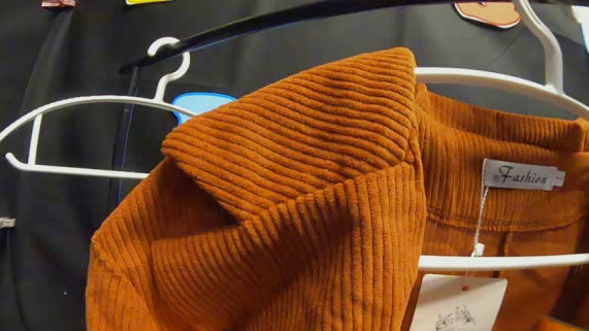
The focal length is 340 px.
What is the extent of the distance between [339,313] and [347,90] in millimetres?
83

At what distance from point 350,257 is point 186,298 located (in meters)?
0.067

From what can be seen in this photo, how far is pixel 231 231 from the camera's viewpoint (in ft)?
0.347

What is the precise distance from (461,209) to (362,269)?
74 mm

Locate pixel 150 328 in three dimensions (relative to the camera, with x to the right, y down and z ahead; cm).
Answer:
(-6.3, 7.8, 11.5)

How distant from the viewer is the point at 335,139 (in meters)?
0.106

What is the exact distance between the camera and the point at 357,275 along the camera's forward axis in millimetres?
92

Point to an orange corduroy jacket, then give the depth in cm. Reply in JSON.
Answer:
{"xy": [290, 220], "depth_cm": 10.0}

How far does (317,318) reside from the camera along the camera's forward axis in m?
0.092

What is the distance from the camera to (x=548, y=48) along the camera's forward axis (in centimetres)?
12.0

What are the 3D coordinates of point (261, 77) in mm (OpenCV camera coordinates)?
(-72, -216, 689)

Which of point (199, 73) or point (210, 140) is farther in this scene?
point (199, 73)

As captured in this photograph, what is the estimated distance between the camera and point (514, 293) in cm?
13.4

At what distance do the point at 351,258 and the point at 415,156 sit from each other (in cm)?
4.3

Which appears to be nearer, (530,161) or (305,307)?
(305,307)

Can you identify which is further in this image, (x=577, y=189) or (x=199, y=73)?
(x=199, y=73)

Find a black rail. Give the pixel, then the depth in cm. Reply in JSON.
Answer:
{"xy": [322, 7], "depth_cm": 22.1}

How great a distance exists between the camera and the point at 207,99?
0.689 meters

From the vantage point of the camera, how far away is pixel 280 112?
0.114 metres

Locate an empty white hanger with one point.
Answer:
[65, 137]

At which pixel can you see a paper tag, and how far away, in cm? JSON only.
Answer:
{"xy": [456, 318], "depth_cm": 12.7}
